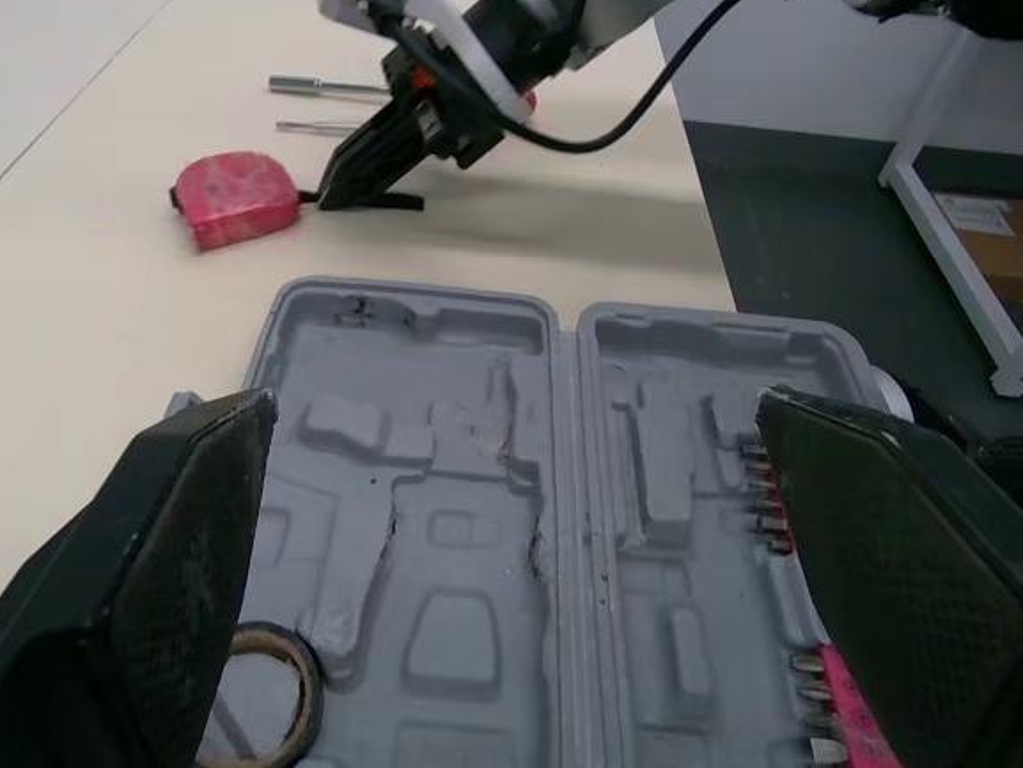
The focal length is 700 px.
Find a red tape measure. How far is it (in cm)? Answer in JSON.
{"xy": [238, 203], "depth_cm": 33.6}
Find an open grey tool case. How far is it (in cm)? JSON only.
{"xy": [562, 451], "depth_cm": 24.8}
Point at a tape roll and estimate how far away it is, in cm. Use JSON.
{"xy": [263, 685], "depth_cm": 19.9}
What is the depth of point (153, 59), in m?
0.482
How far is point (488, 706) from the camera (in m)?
0.204
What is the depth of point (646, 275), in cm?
34.8
